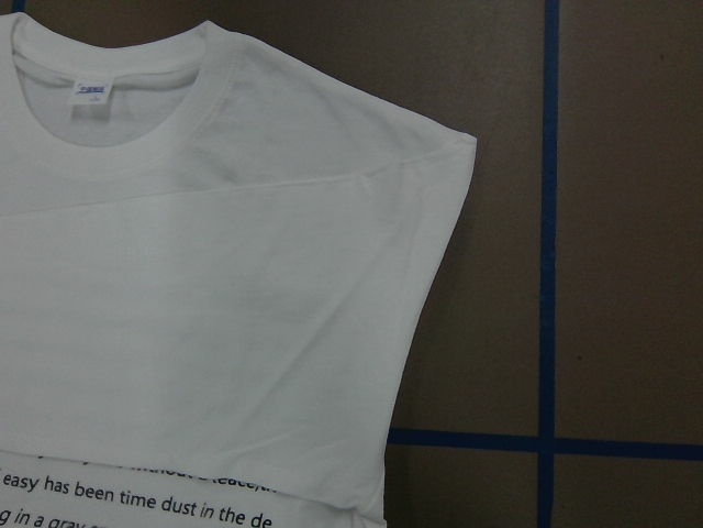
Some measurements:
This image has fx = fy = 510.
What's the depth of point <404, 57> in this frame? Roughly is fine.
36 cm

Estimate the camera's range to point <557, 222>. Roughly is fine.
34 cm

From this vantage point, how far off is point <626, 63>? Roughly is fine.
35 cm

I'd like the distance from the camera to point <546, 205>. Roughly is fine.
34 cm

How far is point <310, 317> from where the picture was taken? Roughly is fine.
35 cm

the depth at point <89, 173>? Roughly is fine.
37 cm

